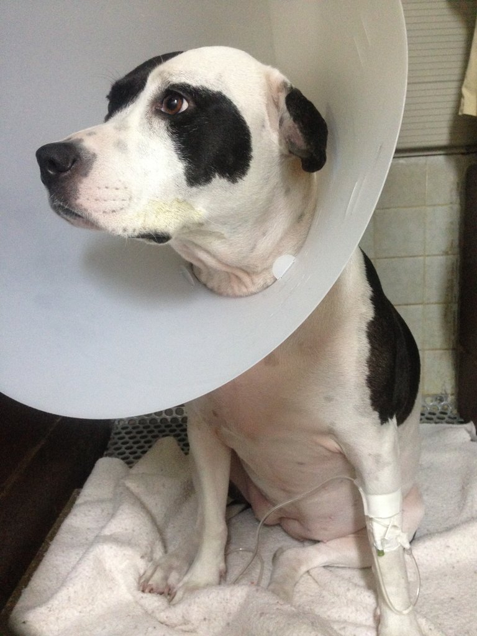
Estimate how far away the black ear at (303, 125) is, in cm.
57.5
